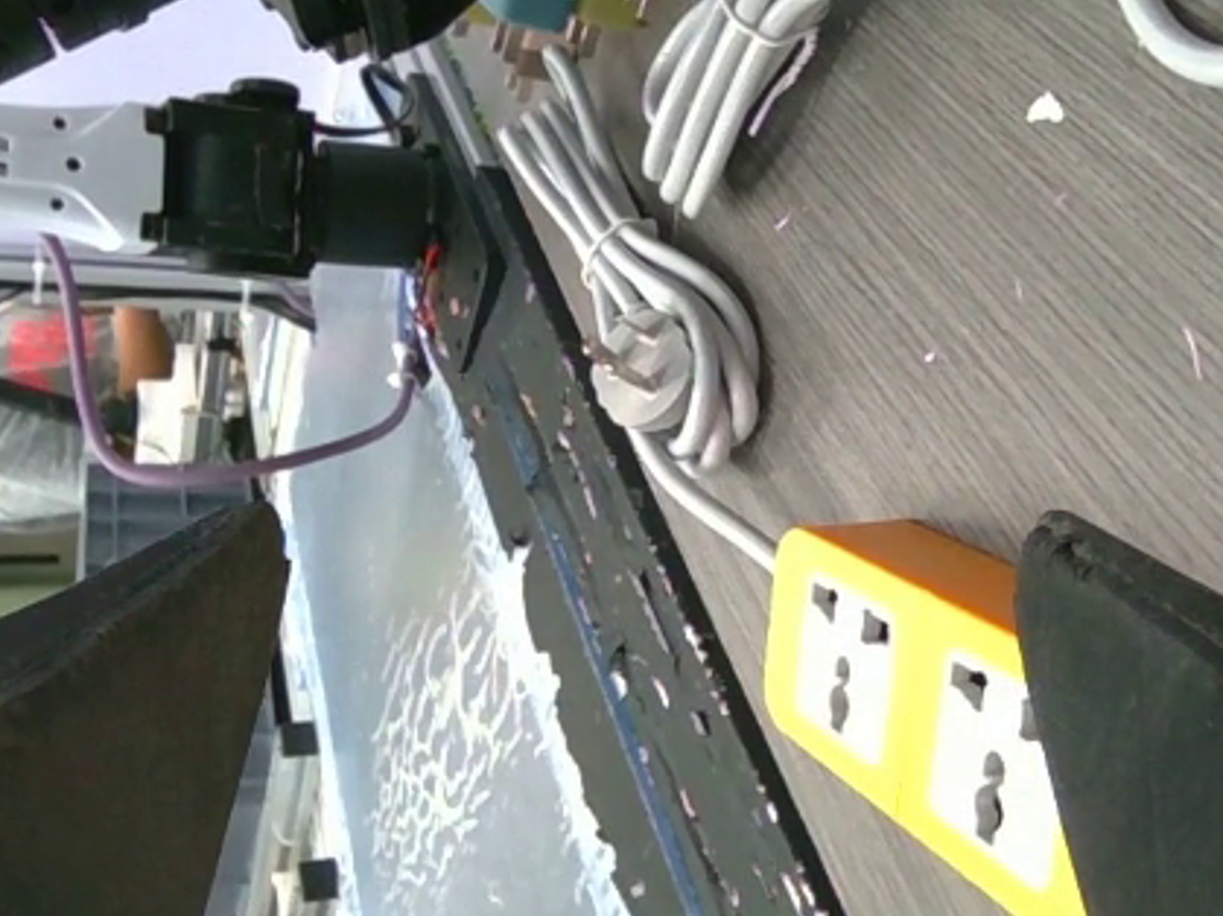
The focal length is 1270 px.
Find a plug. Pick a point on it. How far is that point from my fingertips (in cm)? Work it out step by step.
Where the fingertips would meet: at (639, 537), depth ≈ 14.9 cm
Plug: at (640, 354), depth ≈ 36.8 cm
Ahead = object depth − fingertip depth = 36.8 − 14.9 = 21.9 cm
Right of the fingertips ≈ -0.4 cm
Down from the fingertips ≈ -2.6 cm
Total distance = √(ahead² + right² + down²) = √(21.9² + (-0.4)² + (-2.6)²) = 22.1 cm
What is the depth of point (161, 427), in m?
1.565
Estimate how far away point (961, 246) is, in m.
0.286
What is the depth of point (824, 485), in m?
0.334
